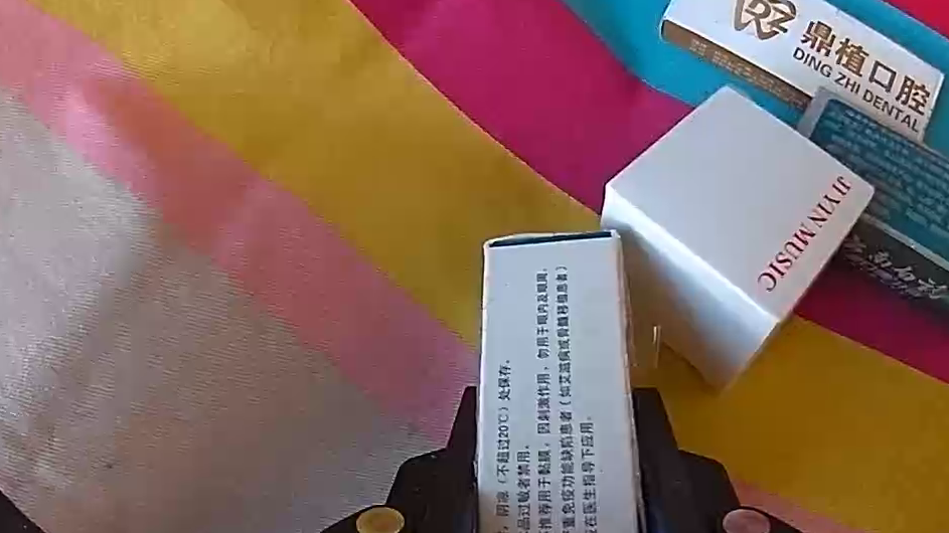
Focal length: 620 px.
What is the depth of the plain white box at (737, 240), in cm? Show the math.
Physical span ≈ 4.0 cm
Edges: (638, 157), (802, 295)
Span in pixels = √((802 − 638)² + (295 − 157)²) = 214 px
Depth = focal length × physical span ÷ span in pixels = 620 × 4.0 ÷ 214 = 11.6 cm
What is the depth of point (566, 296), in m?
0.108
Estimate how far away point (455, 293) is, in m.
0.139
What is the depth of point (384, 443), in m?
0.122
